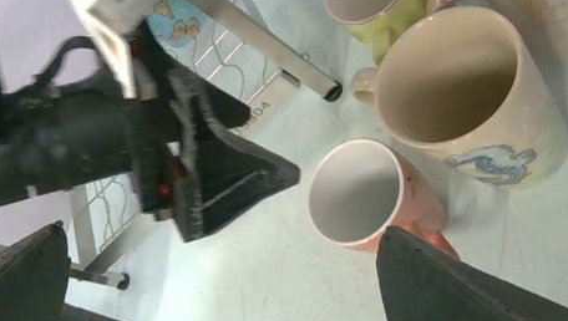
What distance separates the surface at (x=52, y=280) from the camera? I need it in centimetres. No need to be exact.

13 cm

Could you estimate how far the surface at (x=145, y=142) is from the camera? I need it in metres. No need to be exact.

0.27 m

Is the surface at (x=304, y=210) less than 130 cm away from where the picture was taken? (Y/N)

Y

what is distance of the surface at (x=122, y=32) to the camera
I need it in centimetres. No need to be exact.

24 cm

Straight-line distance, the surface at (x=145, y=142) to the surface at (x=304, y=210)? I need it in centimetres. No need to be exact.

31 cm

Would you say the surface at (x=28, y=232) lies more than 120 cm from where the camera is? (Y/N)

N

